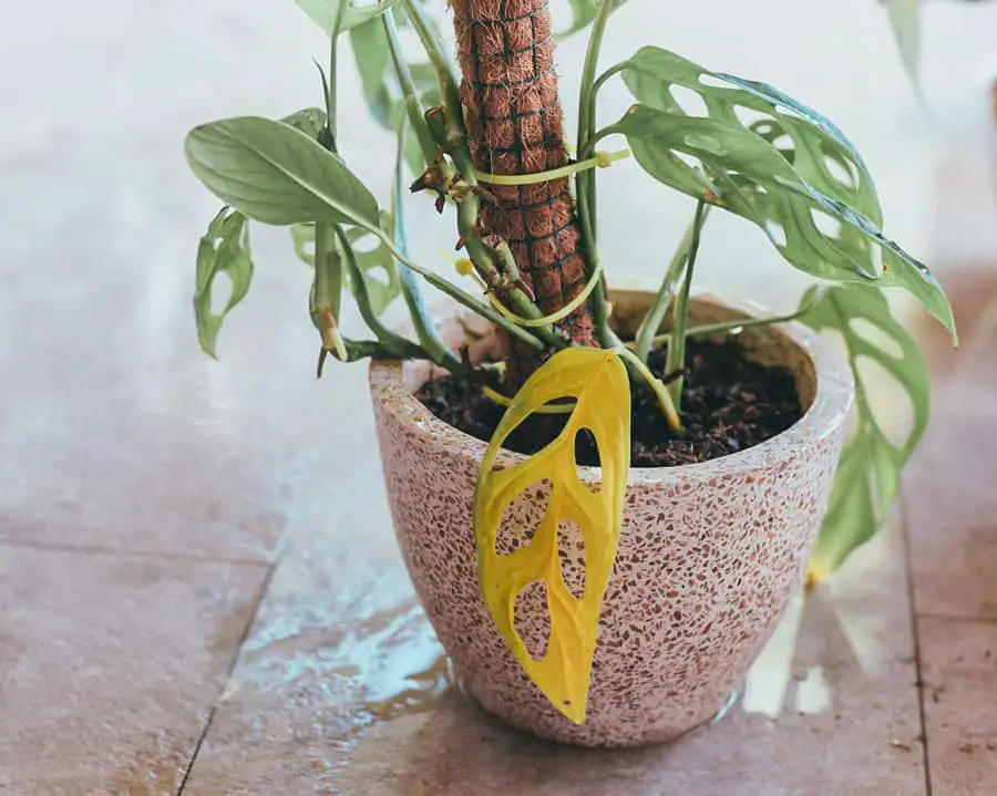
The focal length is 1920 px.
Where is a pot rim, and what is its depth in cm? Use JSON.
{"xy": [702, 471], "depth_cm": 77.1}
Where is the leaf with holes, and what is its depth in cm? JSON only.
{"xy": [564, 504], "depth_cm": 74.1}
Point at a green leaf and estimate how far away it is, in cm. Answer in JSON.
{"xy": [767, 171], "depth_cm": 74.0}
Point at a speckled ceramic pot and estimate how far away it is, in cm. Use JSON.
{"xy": [663, 564], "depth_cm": 78.2}
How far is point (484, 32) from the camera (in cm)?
76.5
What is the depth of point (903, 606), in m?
1.00
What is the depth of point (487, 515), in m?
0.75
